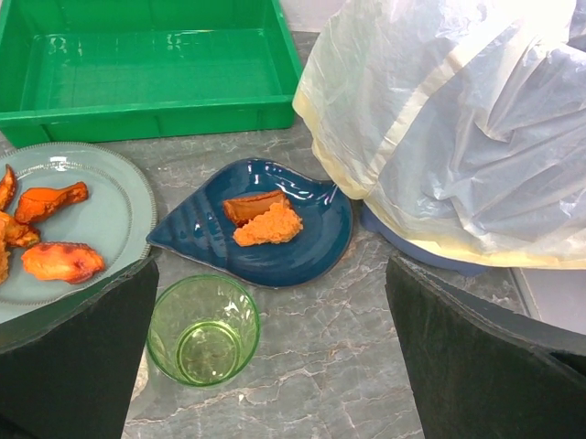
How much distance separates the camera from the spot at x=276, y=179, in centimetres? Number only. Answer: 44.6
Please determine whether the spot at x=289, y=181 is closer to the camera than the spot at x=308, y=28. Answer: yes
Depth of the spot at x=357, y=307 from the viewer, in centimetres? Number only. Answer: 41.0
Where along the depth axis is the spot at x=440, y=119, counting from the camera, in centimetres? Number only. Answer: 26.0
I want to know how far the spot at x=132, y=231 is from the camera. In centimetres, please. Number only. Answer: 40.1
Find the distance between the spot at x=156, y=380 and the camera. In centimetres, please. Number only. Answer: 34.5
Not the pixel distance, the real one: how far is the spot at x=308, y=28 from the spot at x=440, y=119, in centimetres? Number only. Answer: 48.0
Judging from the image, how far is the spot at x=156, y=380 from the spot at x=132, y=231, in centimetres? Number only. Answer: 15.0
